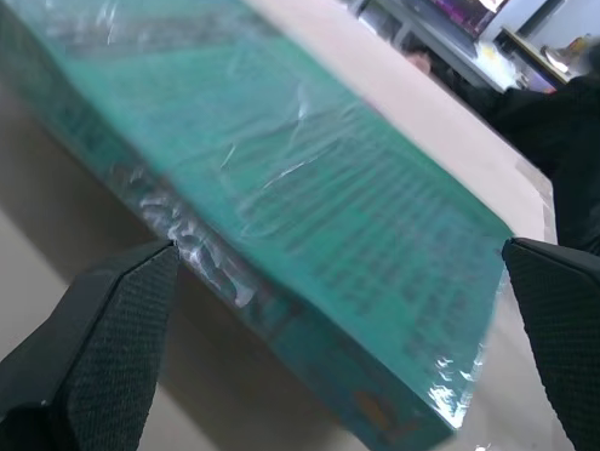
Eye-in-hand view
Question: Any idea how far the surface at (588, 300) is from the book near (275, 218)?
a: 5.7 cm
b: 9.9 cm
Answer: b: 9.9 cm

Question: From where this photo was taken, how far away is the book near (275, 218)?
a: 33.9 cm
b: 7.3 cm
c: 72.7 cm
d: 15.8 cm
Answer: d: 15.8 cm

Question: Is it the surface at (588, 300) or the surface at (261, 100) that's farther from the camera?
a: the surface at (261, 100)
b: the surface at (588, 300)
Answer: a: the surface at (261, 100)

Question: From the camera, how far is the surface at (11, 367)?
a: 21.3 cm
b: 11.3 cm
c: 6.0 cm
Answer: c: 6.0 cm

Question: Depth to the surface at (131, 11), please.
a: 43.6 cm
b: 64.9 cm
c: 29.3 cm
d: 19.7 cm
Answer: d: 19.7 cm

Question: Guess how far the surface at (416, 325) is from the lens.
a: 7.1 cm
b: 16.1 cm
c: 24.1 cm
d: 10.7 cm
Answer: b: 16.1 cm

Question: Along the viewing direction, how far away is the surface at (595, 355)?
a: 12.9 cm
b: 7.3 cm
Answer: b: 7.3 cm

